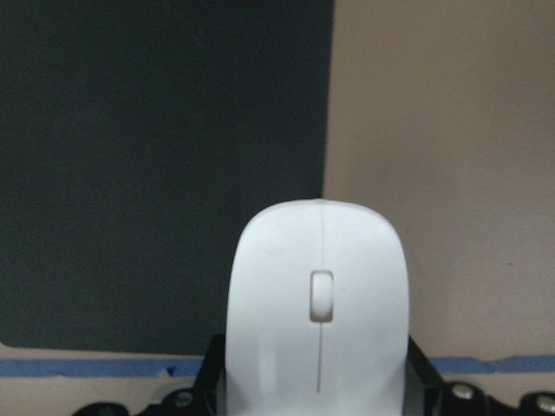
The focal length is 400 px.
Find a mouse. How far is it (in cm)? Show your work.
Pixel: (316, 327)
Edge pixels: (228, 307), (408, 307)
Size in pixels = 408 - 228 = 180 px
Real size ≈ 6.6 cm
Distance from the camera = focal length * real size / size in pixels = 400 * 6.6 / 180 = 14.7 cm
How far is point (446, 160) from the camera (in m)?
0.203
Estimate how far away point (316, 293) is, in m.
0.146
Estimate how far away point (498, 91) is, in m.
0.200
